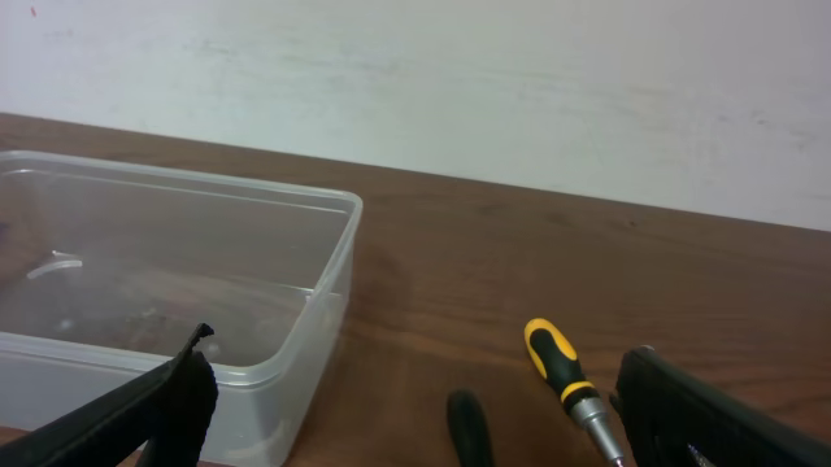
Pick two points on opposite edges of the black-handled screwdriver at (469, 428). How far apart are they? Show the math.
Actual size ≈ 2.5 cm
Edge pixels: (450, 433), (487, 425)
Size in pixels = √((487 − 450)² + (433 − 425)²) = 38 px
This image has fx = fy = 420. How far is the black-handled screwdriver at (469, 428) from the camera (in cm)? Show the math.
Distance from the camera = focal length × actual size ÷ size in pixels = 420 × 2.5 ÷ 38 = 27.6 cm
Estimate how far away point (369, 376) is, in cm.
30.3
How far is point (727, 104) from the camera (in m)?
0.508
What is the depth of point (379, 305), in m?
0.371
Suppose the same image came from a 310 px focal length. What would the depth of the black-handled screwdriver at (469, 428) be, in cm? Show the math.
Distance from the camera = focal length × actual size ÷ size in pixels = 310 × 2.5 ÷ 38 = 20.4 cm
